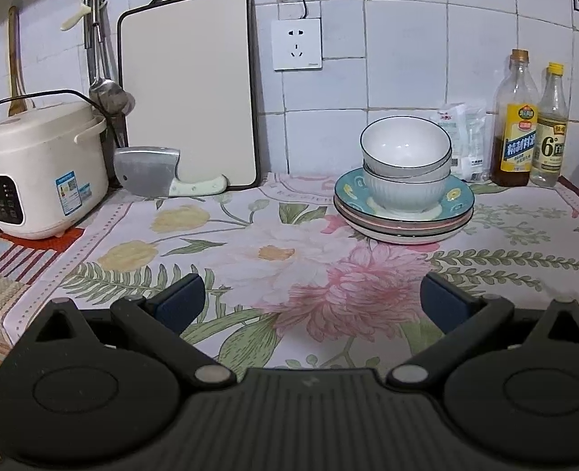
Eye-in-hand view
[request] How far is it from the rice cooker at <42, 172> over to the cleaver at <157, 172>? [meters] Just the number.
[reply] 0.227
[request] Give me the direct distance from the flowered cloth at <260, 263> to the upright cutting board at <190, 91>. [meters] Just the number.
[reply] 0.345
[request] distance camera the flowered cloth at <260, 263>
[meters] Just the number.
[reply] 0.414
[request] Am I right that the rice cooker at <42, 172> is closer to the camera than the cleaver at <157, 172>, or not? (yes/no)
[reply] Yes.
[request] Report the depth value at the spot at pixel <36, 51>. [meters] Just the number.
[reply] 0.547
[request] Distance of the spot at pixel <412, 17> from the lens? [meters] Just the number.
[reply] 0.465
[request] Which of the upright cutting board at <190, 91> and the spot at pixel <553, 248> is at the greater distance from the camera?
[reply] upright cutting board at <190, 91>
